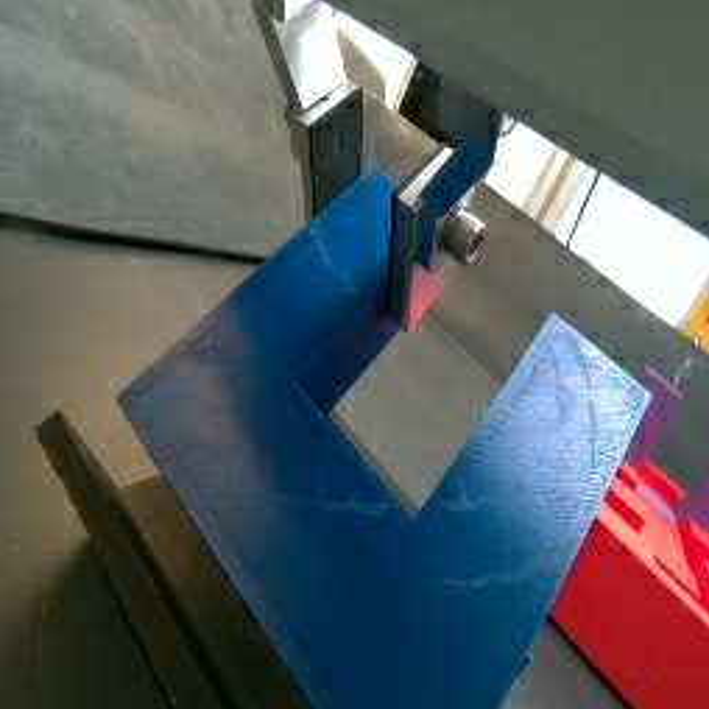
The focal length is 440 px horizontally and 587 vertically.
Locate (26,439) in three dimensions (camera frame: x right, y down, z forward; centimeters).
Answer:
(-11.2, 2.2, 14.5)

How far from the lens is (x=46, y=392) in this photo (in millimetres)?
163

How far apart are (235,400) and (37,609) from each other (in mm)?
72

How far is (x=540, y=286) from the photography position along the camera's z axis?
52.8cm

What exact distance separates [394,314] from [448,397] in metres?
0.23

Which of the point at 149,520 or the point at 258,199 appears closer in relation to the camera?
the point at 149,520

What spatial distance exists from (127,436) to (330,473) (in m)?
0.09

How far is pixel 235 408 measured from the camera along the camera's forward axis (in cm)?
15.8

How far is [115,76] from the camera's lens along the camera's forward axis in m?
0.28

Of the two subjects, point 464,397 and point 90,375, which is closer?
point 90,375

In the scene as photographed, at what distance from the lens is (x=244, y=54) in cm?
39.3

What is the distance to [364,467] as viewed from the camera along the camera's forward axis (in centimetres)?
15.0

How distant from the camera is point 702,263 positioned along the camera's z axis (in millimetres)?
708

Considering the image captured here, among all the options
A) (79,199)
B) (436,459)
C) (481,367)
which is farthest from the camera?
(481,367)

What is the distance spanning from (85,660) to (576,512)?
0.489ft

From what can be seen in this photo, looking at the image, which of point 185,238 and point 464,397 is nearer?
point 185,238

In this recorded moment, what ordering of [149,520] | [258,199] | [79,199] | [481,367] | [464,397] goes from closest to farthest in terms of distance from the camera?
[149,520]
[79,199]
[258,199]
[464,397]
[481,367]

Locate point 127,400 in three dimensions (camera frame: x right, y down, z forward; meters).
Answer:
(-0.083, 0.013, 0.157)

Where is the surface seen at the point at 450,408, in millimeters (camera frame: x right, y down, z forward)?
(86, 37, 391)

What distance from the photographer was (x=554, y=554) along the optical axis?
138 millimetres

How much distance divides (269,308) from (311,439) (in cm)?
4.9

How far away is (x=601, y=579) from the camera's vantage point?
0.750ft

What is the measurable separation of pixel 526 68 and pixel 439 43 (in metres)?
0.02
